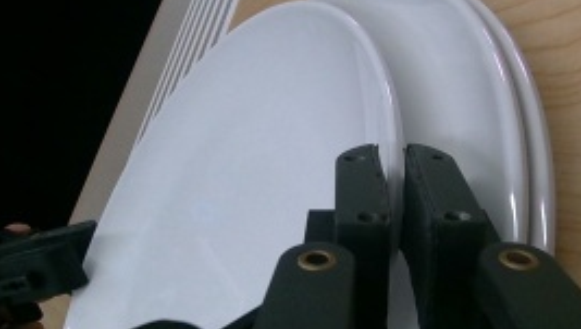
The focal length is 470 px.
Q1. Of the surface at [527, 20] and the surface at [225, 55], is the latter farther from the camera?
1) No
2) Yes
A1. 2

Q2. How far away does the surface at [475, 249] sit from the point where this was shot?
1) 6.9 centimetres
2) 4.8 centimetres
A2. 1

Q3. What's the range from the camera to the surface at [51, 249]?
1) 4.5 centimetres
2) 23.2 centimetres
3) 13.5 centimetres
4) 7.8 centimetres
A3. 2

